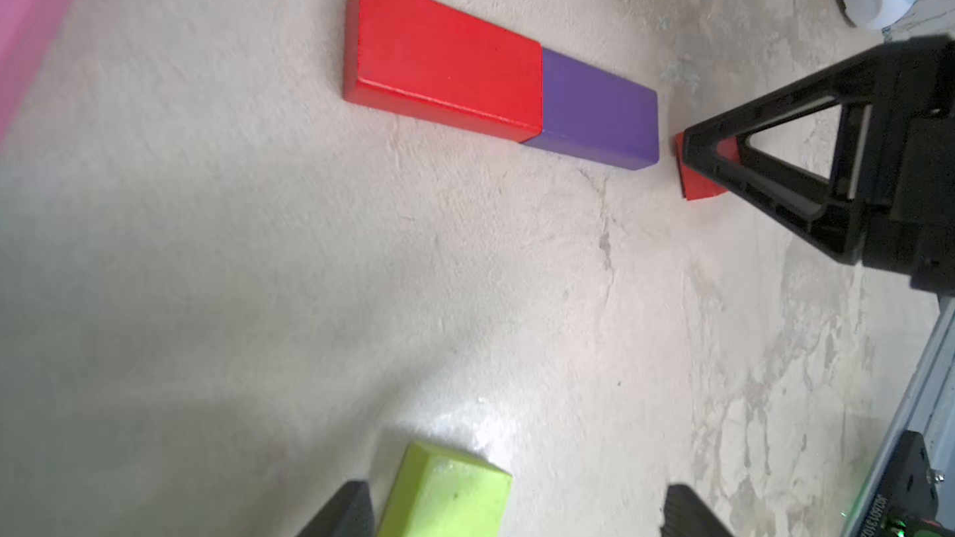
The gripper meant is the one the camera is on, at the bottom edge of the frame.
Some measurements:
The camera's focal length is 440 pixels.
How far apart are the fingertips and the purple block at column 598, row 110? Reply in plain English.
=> roughly 12 centimeters
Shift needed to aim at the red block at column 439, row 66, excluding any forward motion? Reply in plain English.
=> Shift it 2 centimeters left and 8 centimeters up.
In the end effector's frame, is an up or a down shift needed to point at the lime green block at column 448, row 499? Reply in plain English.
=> The gripper should go down.
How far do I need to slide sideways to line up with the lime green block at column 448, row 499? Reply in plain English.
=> That's 2 centimeters left.
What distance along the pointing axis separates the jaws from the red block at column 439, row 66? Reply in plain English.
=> 7 centimeters in the pointing direction.
